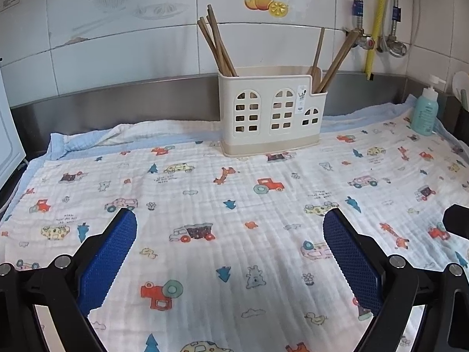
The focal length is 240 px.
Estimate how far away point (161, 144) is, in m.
0.455
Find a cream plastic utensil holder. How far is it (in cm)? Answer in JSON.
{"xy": [271, 112], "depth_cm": 39.1}
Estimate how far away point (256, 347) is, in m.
0.152
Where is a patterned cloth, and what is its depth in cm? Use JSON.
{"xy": [230, 297], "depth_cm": 20.1}
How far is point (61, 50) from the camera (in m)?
0.393
